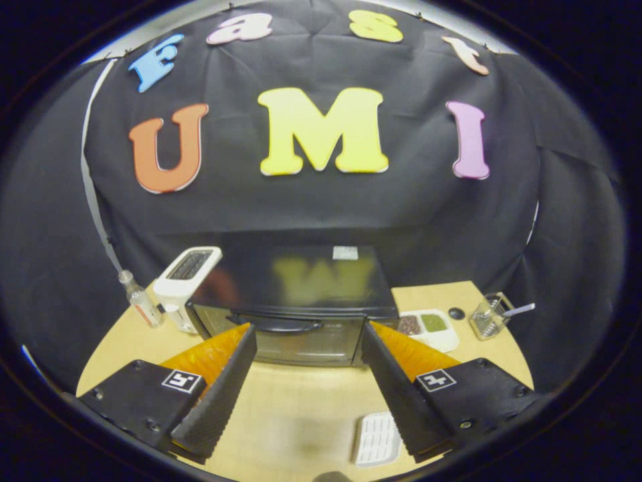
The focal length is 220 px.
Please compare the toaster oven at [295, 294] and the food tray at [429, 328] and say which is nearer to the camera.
the toaster oven

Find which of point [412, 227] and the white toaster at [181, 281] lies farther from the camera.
point [412, 227]

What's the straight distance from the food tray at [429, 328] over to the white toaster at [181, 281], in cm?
58.3 cm

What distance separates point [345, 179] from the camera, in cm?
57.2 cm

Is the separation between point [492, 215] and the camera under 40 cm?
nope

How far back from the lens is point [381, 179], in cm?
57.1 cm

